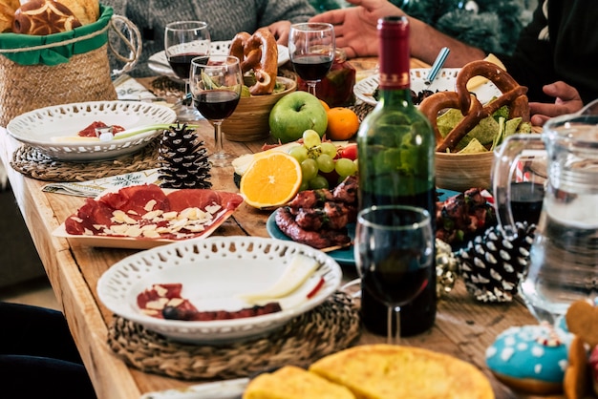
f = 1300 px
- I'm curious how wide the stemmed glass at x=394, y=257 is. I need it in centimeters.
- Approximately 7 cm.
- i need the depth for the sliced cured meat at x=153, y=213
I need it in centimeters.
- It's roughly 157 cm from the lens.
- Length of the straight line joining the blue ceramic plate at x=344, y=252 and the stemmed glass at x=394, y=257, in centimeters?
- The distance is about 27 cm.
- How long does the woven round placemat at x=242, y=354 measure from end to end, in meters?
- I'd put the woven round placemat at x=242, y=354 at 0.23 m.
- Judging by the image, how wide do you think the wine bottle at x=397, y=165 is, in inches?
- Approximately 3 in.
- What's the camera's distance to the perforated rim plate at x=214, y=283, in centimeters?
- Looks like 136 cm.
